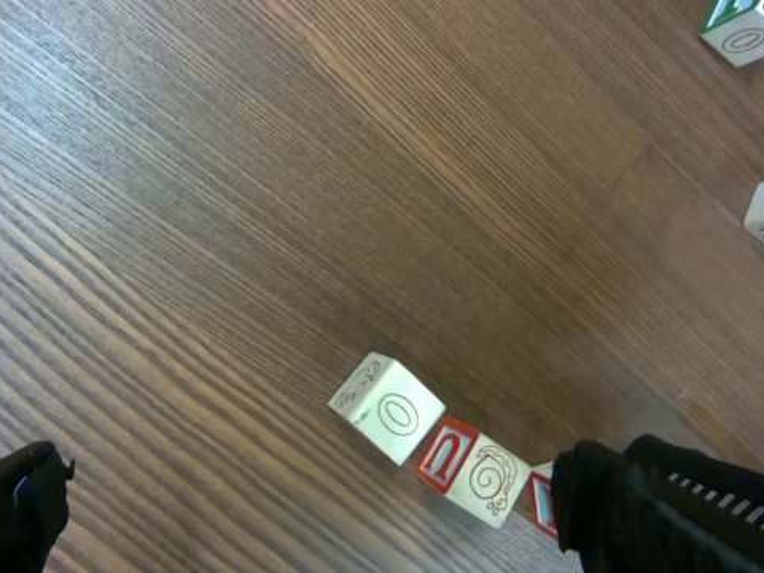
gripper pushed 100 millimeters where it points... still short of the oval-marked cube at (x=753, y=26)?
yep
Determine whether the oval-marked cube at (x=753, y=26) is positioned to the right of the gripper in the frame.
yep
To have my jaws aim straight at the oval-marked cube at (x=753, y=26), which way in my camera view: up or down? Answer in a sentence.
As shown by the wrist cam, the gripper reaches the oval-marked cube at (x=753, y=26) in aim by moving up.
